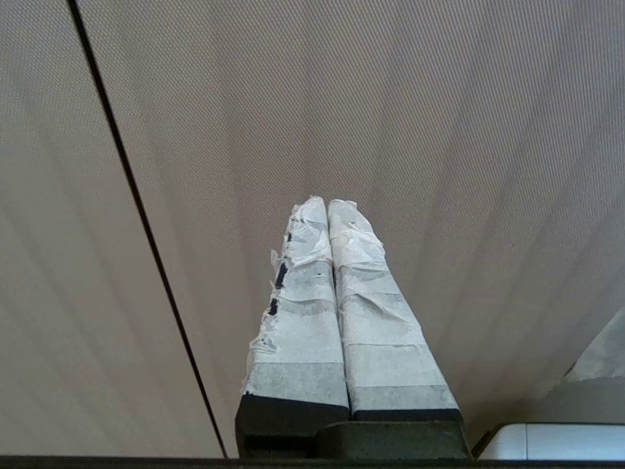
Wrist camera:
The camera is separated from the spot at x=1, y=167 by 24.9 cm.
Between the spot at x=510, y=445 and the spot at x=209, y=402, the distance is 34.2 cm.
The depth of the spot at x=510, y=445 is 48.5 cm.
The scene depth at the spot at x=257, y=299 is 35.2 cm.
The z-distance from the camera to the spot at x=222, y=129 is 24.7 cm.
The estimated depth of the spot at x=209, y=402 from the camera is 46.8 cm.
Straight-line distance, the spot at x=1, y=167 to the spot at x=257, y=299: 20.0 cm.
Relative to the camera, the spot at x=75, y=290 sits at a depth of 32.6 cm.
